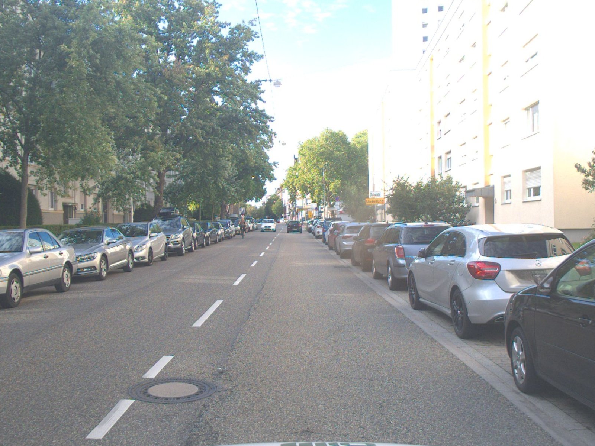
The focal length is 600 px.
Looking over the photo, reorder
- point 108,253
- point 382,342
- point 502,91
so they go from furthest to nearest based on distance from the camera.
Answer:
point 502,91
point 108,253
point 382,342

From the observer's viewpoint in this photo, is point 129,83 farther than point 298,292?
Yes

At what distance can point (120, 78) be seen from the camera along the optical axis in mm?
22870

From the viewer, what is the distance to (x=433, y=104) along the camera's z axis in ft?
174

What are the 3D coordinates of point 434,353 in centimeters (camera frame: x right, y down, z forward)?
(159, 145, 700)

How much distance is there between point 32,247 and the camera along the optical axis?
11847 millimetres

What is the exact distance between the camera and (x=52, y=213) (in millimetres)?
46036

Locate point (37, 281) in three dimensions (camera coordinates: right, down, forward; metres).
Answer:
(-5.20, 1.11, 11.99)

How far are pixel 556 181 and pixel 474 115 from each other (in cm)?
1389

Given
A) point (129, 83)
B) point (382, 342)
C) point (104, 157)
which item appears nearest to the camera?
point (382, 342)

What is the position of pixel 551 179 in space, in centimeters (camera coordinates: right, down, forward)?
(1032, -167, 2437)

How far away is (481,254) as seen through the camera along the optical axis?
7741 mm

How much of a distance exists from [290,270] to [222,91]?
2940cm

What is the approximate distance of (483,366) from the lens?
6.47 m

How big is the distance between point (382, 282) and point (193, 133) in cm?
3032

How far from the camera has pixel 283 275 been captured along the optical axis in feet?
56.5

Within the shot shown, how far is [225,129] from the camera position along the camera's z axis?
165ft

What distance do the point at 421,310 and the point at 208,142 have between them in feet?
120

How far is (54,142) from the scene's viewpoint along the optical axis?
23.0m

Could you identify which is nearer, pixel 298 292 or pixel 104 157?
pixel 298 292

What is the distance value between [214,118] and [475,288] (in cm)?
4542

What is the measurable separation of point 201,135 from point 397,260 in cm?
3350

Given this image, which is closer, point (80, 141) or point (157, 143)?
point (80, 141)
